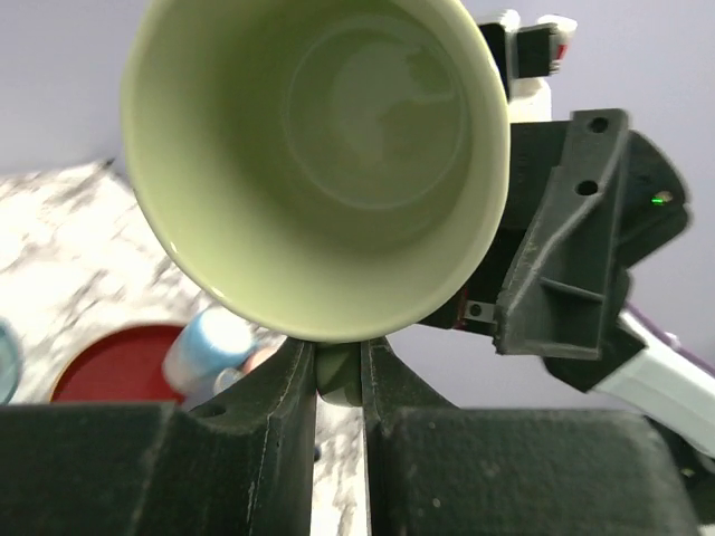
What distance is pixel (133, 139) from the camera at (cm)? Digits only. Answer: 10.3
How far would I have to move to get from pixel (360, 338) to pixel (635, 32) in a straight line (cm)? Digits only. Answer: 61.9
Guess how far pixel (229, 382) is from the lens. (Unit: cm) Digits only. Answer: 49.9
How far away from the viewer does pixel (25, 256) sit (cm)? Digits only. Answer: 54.2
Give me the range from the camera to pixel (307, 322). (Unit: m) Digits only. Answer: 0.118
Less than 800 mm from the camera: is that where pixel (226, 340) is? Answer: yes
